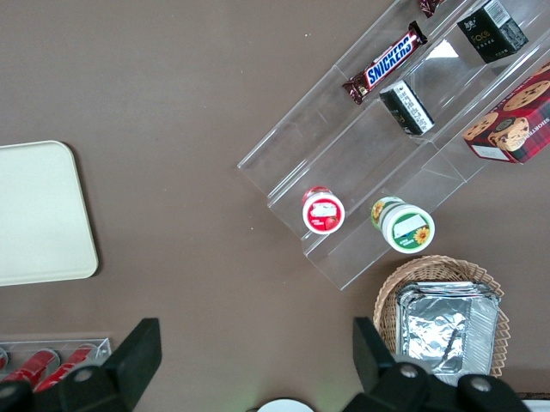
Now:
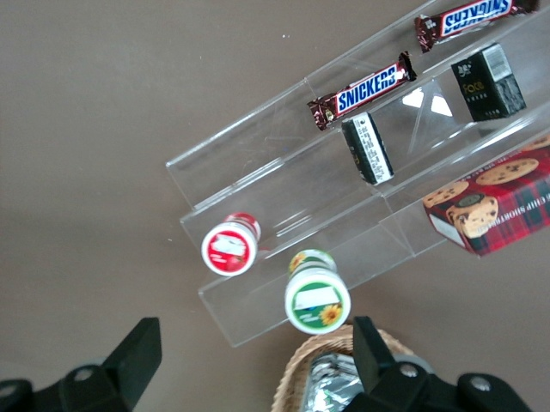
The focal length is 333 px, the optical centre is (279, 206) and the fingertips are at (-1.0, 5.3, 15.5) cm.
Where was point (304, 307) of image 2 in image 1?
[401, 235]
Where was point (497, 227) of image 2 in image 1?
[530, 137]
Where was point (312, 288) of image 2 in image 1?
[403, 219]
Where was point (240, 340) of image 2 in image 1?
[344, 283]
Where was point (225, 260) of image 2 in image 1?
[323, 222]
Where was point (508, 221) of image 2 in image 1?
[538, 131]
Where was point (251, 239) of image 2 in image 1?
[338, 200]
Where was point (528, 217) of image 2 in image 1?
out of view
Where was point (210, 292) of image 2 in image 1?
[313, 251]
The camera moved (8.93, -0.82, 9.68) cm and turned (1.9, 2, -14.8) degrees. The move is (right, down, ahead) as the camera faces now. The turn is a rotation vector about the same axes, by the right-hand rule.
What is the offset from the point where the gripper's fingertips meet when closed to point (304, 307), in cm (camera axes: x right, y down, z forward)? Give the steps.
Same point in image 1: (401, 235)
Lens distortion: small
Corrected for the turn = (401, 235) rotated by (-1.9, -2, 14.8) degrees = (376, 274)
Shift in x = 376 − 304 = 72 px
Pixels from centre = 376 − 279 = 97 px
Depth = (focal length × move right − pixels from centre × move ahead) / shift = (333 × 8.93 − 97 × 9.68) / 72 = (2973.69 − 938.96) / 72 = 2034.73 / 72 = 28.3 cm
Right of the camera = (x − centre x) × depth / focal length = (304 − 279) × 28.3 / 333 = 2.1 cm
Down from the camera = (y − centre y) × depth / focal length = (307 − 206) × 28.3 / 333 = 8.6 cm
Offset = (right, down, depth) − fingertips = (2.1, 8.6, 28.3) − (-1.0, 5.3, 15.5) = (3.1, 3.3, 12.8) cm
If I closed now, would that point be between the fingertips? no
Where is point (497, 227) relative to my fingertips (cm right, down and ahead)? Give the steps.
Same point in image 1: (530, 137)
Lens distortion: small, but the point shifts too little to triangulate reliably
Estimated depth ≈ 26.0 cm
Right of the camera ≈ 17.3 cm
Down from the camera ≈ 1.6 cm
Offset = (right, down, depth) − fingertips = (17.3, 1.6, 26.0) − (-1.0, 5.3, 15.5) = (18.3, -3.7, 10.5) cm
If I closed now, would that point be between the fingertips? no
